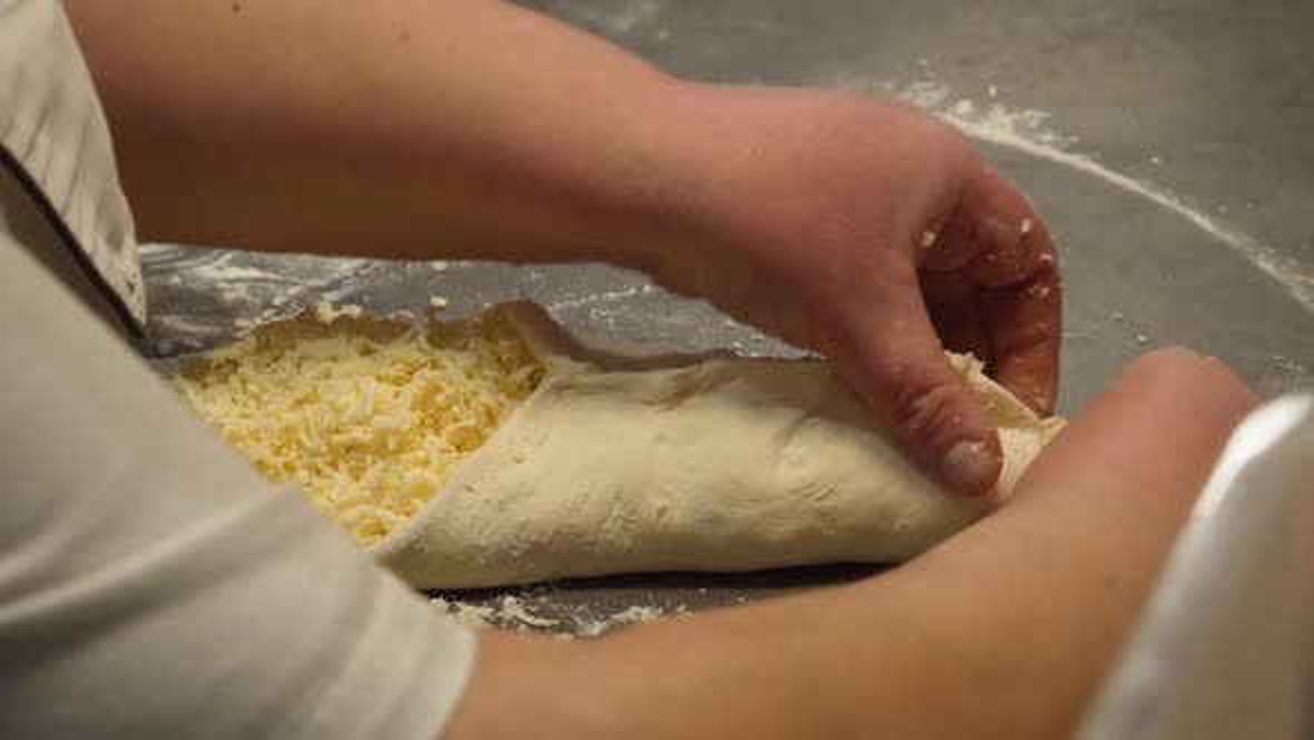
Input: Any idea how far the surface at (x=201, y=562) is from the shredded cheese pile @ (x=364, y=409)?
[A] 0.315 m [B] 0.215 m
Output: B
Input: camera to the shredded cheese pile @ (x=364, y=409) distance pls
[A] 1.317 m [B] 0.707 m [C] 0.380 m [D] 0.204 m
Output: B
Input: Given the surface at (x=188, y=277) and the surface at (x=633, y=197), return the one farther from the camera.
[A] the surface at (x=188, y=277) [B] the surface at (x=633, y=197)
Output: A
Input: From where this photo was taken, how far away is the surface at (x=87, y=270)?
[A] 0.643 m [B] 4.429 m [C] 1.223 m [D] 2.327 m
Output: A
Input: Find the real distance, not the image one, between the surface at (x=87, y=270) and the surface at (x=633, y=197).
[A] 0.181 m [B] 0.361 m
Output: A
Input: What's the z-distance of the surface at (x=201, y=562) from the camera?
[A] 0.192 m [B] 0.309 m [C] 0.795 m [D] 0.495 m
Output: D
